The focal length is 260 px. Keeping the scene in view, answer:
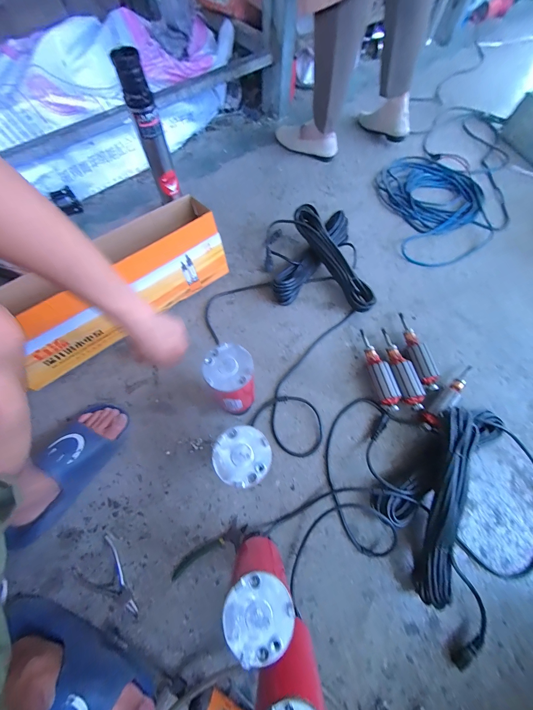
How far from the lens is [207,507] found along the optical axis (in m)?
0.527

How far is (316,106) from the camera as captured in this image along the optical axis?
841 mm

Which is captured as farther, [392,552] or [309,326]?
[309,326]

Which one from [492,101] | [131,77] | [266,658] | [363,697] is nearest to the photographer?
[266,658]

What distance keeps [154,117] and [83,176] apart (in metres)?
0.395

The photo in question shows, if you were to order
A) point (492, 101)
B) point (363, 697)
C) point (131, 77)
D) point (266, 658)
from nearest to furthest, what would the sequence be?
point (266, 658) < point (363, 697) < point (131, 77) < point (492, 101)

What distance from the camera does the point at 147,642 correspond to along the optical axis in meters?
0.444

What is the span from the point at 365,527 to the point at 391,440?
0.187m

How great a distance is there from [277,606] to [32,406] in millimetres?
631

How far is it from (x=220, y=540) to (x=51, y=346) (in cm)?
52.1

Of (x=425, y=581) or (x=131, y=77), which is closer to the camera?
(x=425, y=581)

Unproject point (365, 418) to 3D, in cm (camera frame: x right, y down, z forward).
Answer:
(22.7, 14.6, 59.9)

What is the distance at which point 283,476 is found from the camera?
552mm

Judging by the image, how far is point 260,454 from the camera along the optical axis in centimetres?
34.1

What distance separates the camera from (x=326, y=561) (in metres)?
0.497

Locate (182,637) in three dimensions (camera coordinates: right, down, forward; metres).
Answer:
(-0.145, 0.489, 0.451)

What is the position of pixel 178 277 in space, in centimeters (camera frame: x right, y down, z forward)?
(-21.4, -18.9, 63.3)

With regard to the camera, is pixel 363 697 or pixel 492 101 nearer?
pixel 363 697

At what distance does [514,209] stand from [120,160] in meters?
1.358

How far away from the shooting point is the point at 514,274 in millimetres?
809

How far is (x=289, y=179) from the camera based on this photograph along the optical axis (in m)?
0.948

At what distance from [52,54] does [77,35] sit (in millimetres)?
119

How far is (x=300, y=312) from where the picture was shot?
71.1 centimetres
